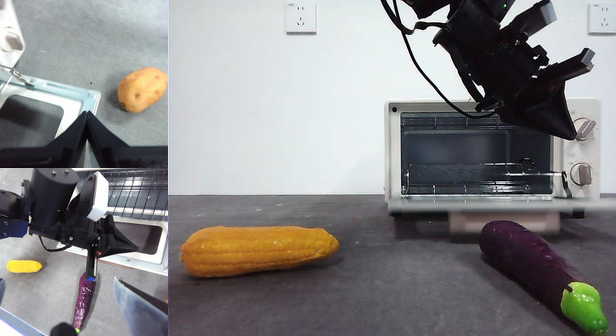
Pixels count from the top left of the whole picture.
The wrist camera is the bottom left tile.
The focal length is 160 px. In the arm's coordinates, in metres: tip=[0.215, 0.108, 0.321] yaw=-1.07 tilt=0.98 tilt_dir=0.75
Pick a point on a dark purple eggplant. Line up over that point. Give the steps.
Dark purple eggplant: pixel (85, 301)
Spot straight below the gripper: (105, 327)
Offset right in the picture ≈ -0.036 m
Offset up in the picture ≈ 0.054 m
Picture right, in the arm's axes = (cos(yaw), sin(yaw)) = (cos(-1.07), sin(-1.07)) = (0.480, -0.877)
Picture up, in the arm's axes = (-sin(yaw), cos(yaw)) = (0.877, 0.480)
Move = offset right * picture right + offset up * picture up = -0.036 * (0.480, -0.877) + 0.054 * (0.877, 0.480) = (0.030, 0.057) m
Goal = tip + move = (0.215, 0.108) + (0.030, 0.057) = (0.245, 0.165) m
Distance to move = sqrt(0.030^2 + 0.057^2) = 0.064 m
Lined up before moving (within 0.02 m)? 0.064 >= 0.02, so no
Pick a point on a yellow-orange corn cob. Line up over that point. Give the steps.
Yellow-orange corn cob: pixel (24, 266)
Spot straight below the gripper: (105, 327)
Offset right in the picture ≈ -0.224 m
Offset up in the picture ≈ 0.182 m
Picture right, in the arm's axes = (cos(yaw), sin(yaw)) = (cos(-1.07), sin(-1.07)) = (0.480, -0.877)
Picture up, in the arm's axes = (-sin(yaw), cos(yaw)) = (0.877, 0.480)
Move = offset right * picture right + offset up * picture up = -0.224 * (0.480, -0.877) + 0.182 * (0.877, 0.480) = (0.052, 0.284) m
Goal = tip + move = (0.215, 0.108) + (0.052, 0.284) = (0.267, 0.392) m
Distance to move = sqrt(0.052^2 + 0.284^2) = 0.289 m
Lined up before moving (within 0.02 m)? 0.289 >= 0.02, so no
